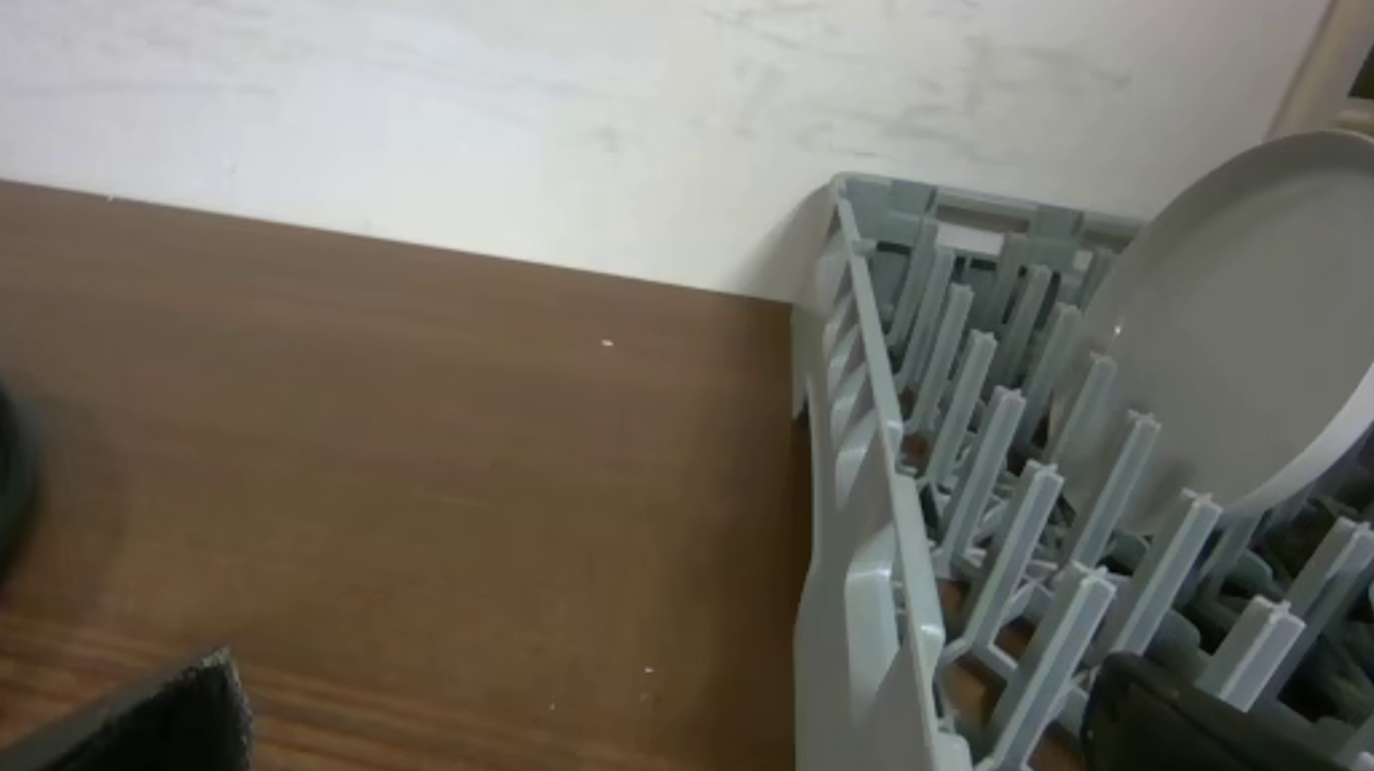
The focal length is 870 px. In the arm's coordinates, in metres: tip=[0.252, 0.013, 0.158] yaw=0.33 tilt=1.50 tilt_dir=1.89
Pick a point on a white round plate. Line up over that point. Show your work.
White round plate: at (1265, 295)
Spot straight below the gripper: below the picture
Error right in the picture ≈ 0.266 m
Error up in the picture ≈ 0.270 m
Picture right, in the arm's axes = (cos(yaw), sin(yaw)) = (cos(0.33), sin(0.33)) = (0.946, 0.324)
Picture up, in the arm's axes = (-sin(yaw), cos(yaw)) = (-0.324, 0.946)
Move = error right × picture right + error up × picture up = 0.266 × (0.946, 0.324) + 0.270 × (-0.324, 0.946) = (0.164, 0.342) m
New position = tip + move = (0.252, 0.013) + (0.164, 0.342) = (0.416, 0.355) m
Length of the move = √(0.164² + 0.342²) = 0.379 m
Lined up before moving (within 0.02 m)? 0.379 ≥ 0.02, so no
